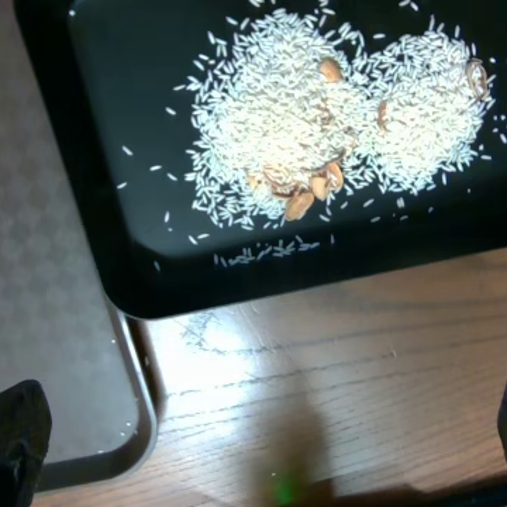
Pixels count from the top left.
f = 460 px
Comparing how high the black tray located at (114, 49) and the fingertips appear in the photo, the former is higher.
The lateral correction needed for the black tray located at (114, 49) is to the left.
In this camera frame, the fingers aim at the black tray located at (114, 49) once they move up.
